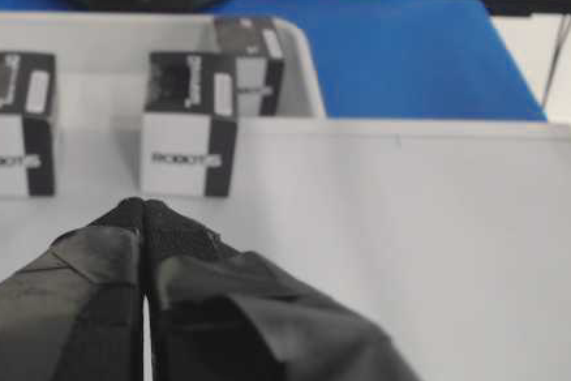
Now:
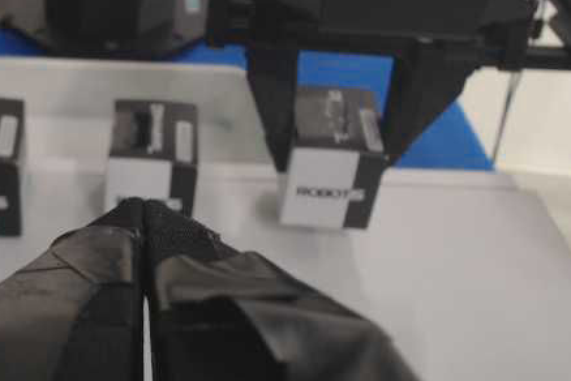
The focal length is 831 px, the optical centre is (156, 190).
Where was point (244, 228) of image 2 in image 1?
[284, 185]
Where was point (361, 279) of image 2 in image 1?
[411, 237]
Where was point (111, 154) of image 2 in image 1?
[146, 109]
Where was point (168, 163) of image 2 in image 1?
[207, 118]
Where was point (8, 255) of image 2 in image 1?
[40, 215]
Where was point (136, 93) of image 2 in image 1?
[172, 45]
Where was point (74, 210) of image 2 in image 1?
[110, 168]
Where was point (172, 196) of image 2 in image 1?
[211, 152]
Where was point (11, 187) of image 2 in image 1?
[43, 145]
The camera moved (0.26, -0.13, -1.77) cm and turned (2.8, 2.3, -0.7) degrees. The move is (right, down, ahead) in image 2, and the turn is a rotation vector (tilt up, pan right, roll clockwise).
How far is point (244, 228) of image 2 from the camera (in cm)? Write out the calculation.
In image 1: (284, 185)
Lens distortion: small
With the camera's turn undone = (284, 185) rotated by (-2.8, -2.3, 0.7) degrees = (250, 227)
Shift in x = 250 − 244 = 6 px, too small to triangulate
Depth ≈ 46.0 cm
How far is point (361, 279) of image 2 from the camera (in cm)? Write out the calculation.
In image 1: (411, 237)
Lens distortion: small
With the camera's turn undone = (411, 237) rotated by (-2.8, -2.3, 0.7) degrees = (375, 280)
Shift in x = 375 − 361 = 14 px
Pixels from centre = 375 − 156 = 219 px
Depth = (focal length × move right − pixels from centre × move ahead) / shift = (831 × 0.26 − 219 × (-1.77)) / 14 = (216.06 − (-387.63)) / 14 = 603.69 / 14 = 43.1 cm
